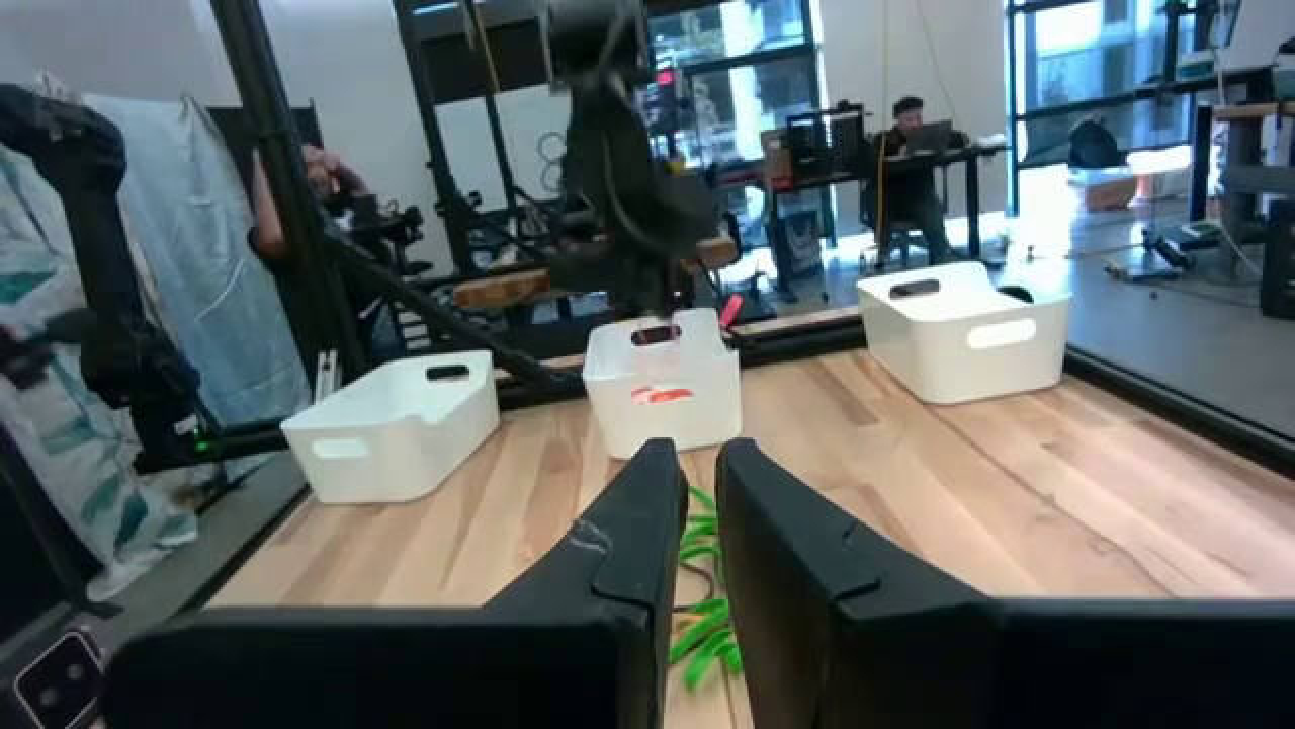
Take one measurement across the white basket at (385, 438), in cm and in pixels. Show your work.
Actual span ≈ 19.5 cm
Opposite edges: (307, 480), (492, 383)
Apparent span = √((492 − 307)² + (480 − 383)²) = 209 px
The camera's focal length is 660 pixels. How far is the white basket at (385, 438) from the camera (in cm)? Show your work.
Distance = focal length × actual span / apparent span = 660 × 19.5 / 209 = 61.6 cm
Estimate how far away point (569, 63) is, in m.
0.474
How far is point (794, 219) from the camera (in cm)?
368.5
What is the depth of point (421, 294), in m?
0.780
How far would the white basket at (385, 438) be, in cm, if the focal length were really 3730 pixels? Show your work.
Distance = focal length × actual span / apparent span = 3730 × 19.5 / 209 = 348.0 cm
